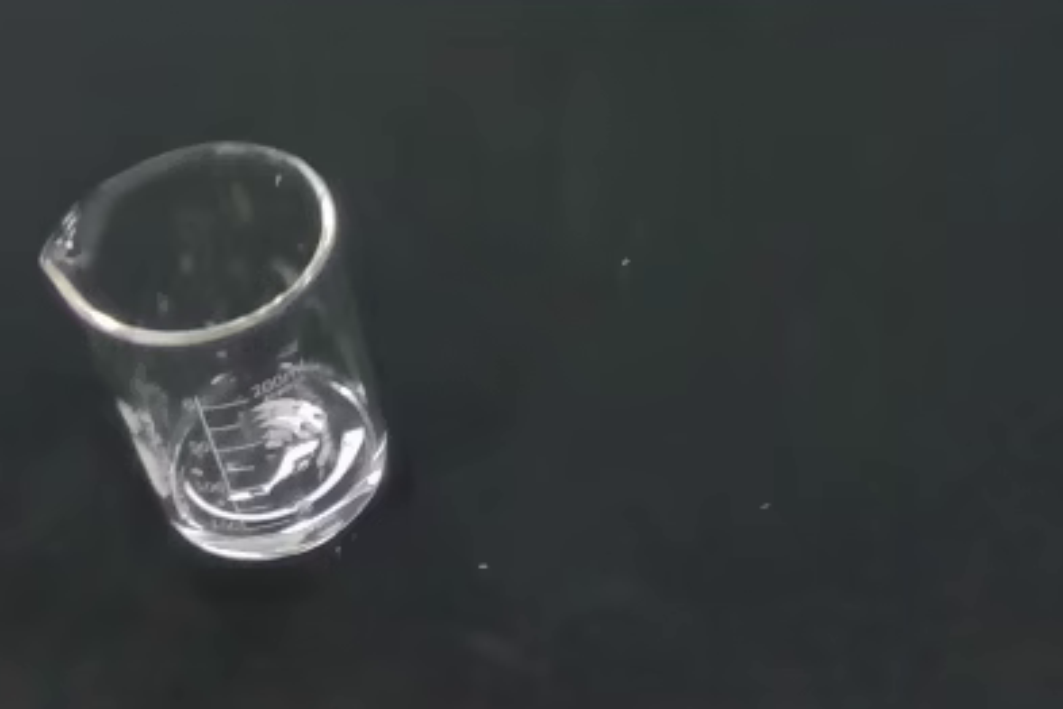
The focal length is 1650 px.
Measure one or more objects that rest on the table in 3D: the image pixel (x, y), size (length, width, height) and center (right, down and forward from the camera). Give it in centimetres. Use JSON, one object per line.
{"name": "clear glass beaker", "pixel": [206, 285], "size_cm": [6.8, 6.6, 9.6], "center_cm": [-7.8, 0.2, 44.6]}

